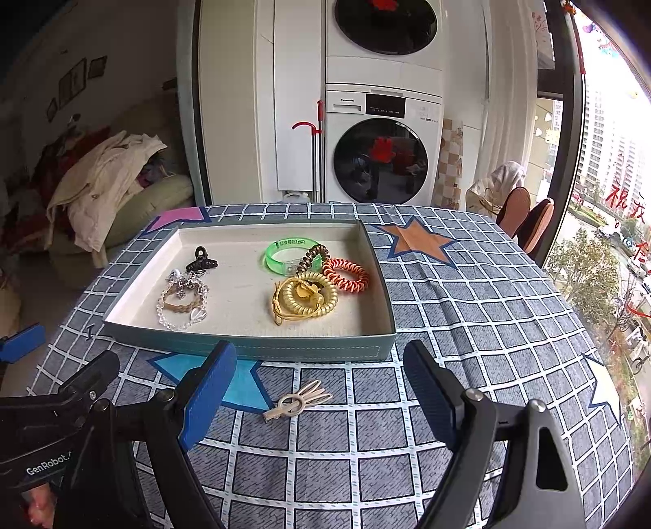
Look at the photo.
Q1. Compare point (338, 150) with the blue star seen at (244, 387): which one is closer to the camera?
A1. The blue star seen at (244, 387)

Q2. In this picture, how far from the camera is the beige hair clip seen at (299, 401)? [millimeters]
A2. 178 mm

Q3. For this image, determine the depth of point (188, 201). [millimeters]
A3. 1067 mm

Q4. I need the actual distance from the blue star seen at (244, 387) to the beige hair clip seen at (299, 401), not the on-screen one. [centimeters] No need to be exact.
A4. 5 cm

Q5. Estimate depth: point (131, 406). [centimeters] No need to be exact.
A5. 6 cm

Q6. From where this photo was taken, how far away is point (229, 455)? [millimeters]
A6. 140 mm

